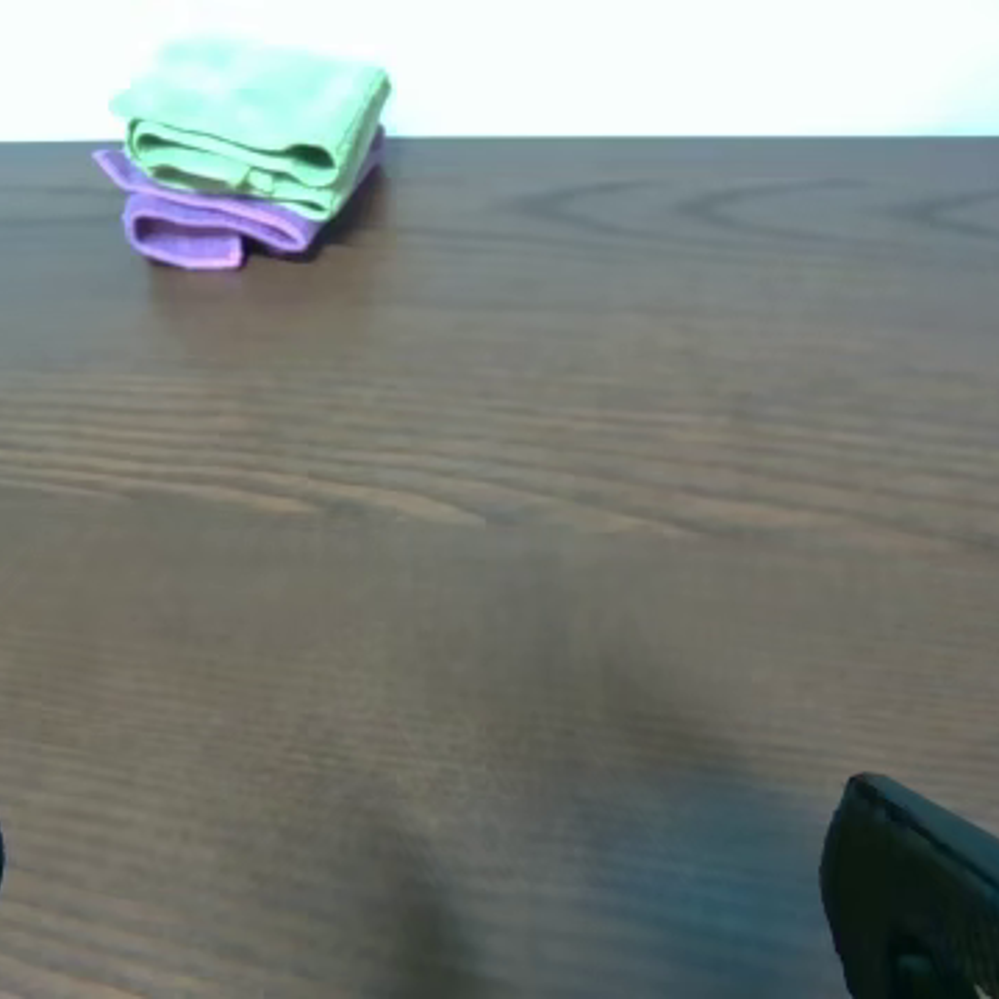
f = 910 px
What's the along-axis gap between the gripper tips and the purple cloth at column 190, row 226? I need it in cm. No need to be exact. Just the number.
41

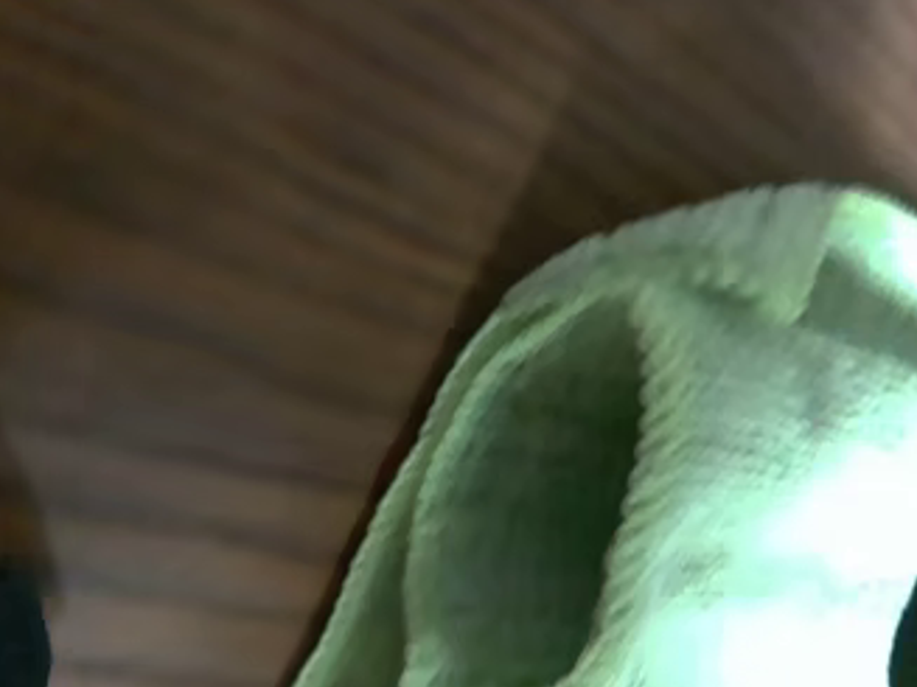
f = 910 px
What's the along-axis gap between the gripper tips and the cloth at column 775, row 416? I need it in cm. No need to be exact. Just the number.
3

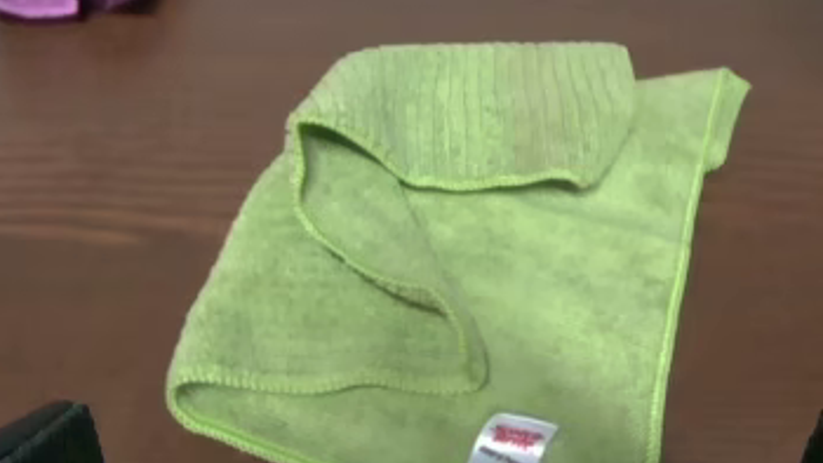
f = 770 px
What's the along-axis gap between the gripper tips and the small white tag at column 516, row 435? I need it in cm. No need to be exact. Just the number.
12

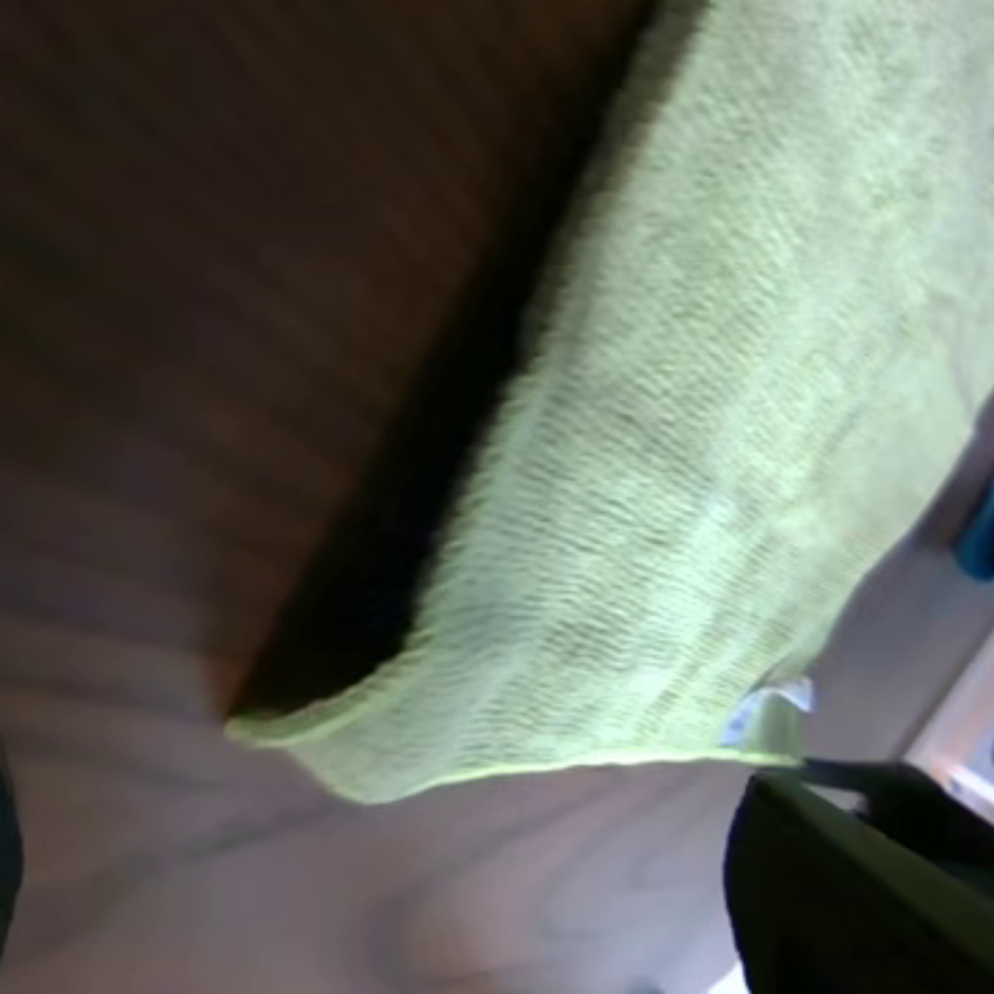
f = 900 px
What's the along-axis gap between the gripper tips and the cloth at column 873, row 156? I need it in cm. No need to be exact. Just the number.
10

